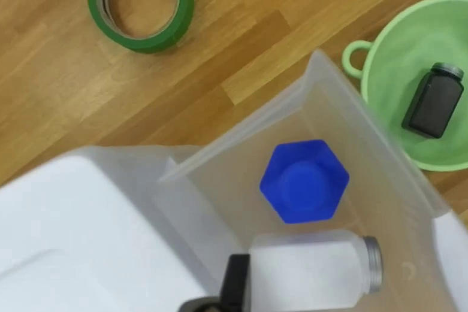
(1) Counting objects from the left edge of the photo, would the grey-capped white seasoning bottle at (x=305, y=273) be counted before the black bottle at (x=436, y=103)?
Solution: yes
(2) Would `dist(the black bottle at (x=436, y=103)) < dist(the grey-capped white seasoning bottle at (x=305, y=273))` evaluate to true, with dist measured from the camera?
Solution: no
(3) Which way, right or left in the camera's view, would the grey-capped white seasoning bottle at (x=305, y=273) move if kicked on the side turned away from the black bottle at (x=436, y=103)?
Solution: right
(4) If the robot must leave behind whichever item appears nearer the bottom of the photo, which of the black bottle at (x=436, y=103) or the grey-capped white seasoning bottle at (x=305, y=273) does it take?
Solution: the black bottle
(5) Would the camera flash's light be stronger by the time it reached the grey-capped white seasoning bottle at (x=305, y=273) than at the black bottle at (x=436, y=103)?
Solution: yes
